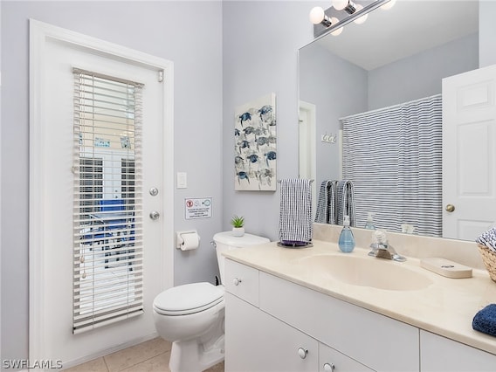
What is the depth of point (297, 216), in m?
1.491
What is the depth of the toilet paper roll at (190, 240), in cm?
204.7
